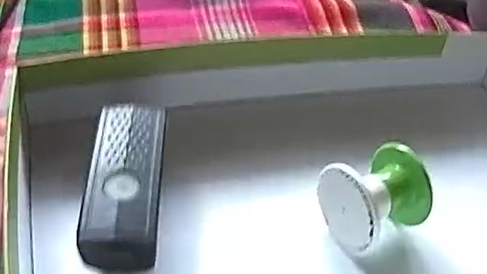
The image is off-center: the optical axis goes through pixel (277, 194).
Q: x, y, z in centimetres of the remote relative to the camera (x right, y up, z backward)?
A: [-5.4, 0.3, -18.6]
